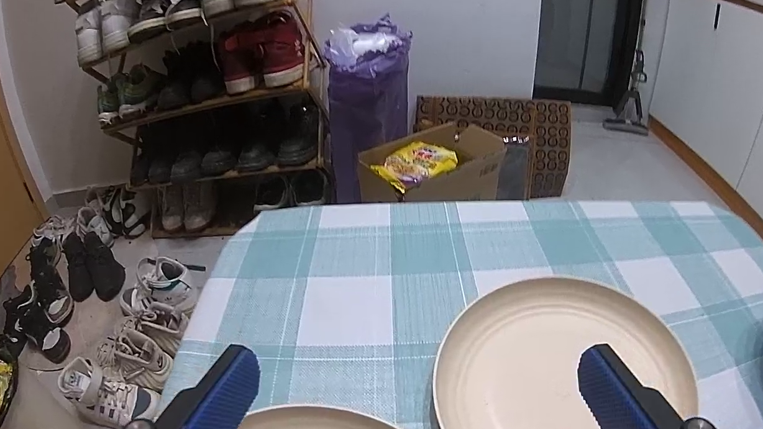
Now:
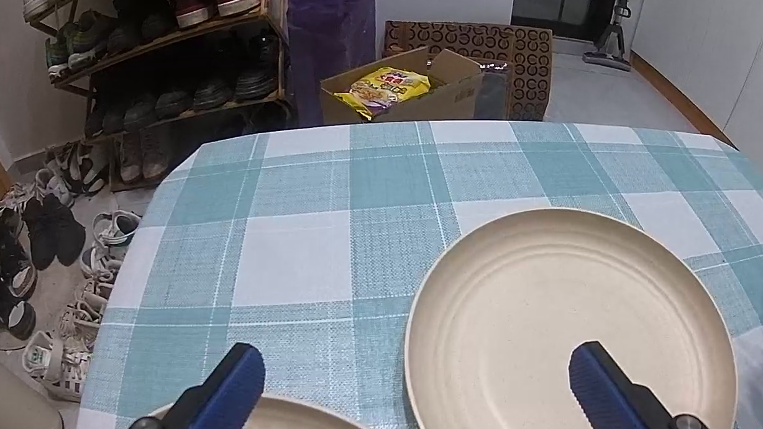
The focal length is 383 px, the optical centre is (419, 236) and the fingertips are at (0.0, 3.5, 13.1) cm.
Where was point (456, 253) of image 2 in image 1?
[474, 310]
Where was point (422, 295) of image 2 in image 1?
[447, 342]
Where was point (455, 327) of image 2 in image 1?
[471, 366]
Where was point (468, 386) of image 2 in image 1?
[481, 409]
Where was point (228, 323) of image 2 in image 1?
[293, 357]
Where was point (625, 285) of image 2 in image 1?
[611, 337]
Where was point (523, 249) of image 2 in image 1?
[528, 307]
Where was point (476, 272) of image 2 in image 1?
[490, 325]
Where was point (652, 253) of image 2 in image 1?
[634, 311]
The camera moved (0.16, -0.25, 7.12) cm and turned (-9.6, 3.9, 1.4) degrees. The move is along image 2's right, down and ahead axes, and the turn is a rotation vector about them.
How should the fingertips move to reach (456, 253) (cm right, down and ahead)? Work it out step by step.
In image 1: (474, 310)
Lens distortion: small
With the camera's turn undone = (474, 310) rotated by (9.6, -3.9, -1.4) degrees = (448, 244)
Disparity in y = 244 - 253 = -9 px, too small to triangulate
Depth ~ 21.8 cm
Right of the camera = (x - centre x) * depth / focal length = (456 - 419) * 21.8 / 383 = 2.1 cm
Down from the camera = (y - centre y) * depth / focal length = (253 - 236) * 21.8 / 383 = 1.0 cm
From the fingertips = (right, down, depth) - fingertips = (2.1, 1.0, 21.8) - (0.0, 3.5, 13.1) = (2.1, -2.5, 8.7) cm
Between the fingers? no
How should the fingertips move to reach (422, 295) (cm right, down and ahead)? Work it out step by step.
In image 1: (447, 342)
Lens distortion: too large to triangulate
Depth ~ 19.6 cm
Right of the camera = (x - centre x) * depth / focal length = (422 - 419) * 19.6 / 383 = 0.2 cm
Down from the camera = (y - centre y) * depth / focal length = (295 - 236) * 19.6 / 383 = 3.0 cm
From the fingertips = (right, down, depth) - fingertips = (0.2, 3.0, 19.6) - (0.0, 3.5, 13.1) = (0.2, -0.5, 6.5) cm
Between the fingers? no
